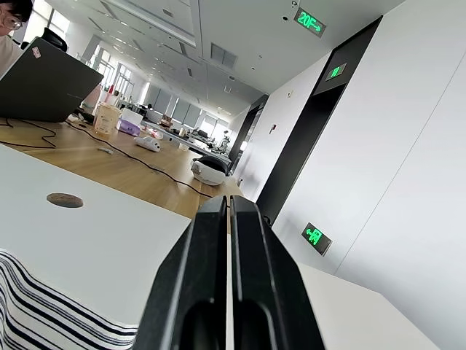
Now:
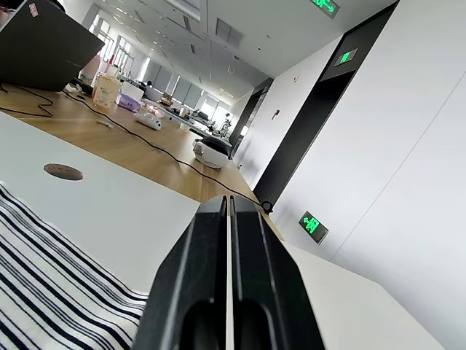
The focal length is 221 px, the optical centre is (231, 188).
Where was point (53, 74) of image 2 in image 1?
[56, 106]
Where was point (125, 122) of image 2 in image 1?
[125, 147]
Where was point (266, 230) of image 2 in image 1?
on the gripper
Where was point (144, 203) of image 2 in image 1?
[141, 225]
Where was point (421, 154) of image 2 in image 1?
[416, 160]
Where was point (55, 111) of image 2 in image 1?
[58, 141]
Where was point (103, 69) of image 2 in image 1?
[103, 99]
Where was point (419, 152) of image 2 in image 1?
[414, 158]
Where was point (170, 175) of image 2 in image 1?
[168, 196]
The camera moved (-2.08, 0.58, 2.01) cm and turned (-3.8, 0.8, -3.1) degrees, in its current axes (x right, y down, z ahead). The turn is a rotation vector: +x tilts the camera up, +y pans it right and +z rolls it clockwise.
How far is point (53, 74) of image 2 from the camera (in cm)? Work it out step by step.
Same point in image 1: (56, 106)
Lens distortion: small
With the camera's turn undone = (56, 106) rotated by (3.8, -0.8, 3.1) degrees = (51, 78)
Parallax in y = 78 - 74 = 4 px, too small to triangulate
Depth by eye ~ 64.2 cm
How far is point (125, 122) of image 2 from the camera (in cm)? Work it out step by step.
Same point in image 1: (125, 147)
Lens distortion: small
With the camera's turn undone = (125, 147) rotated by (3.8, -0.8, 3.1) degrees = (122, 125)
Parallax in x = 122 - 125 = -3 px, too small to triangulate
Depth by eye ~ 85.7 cm
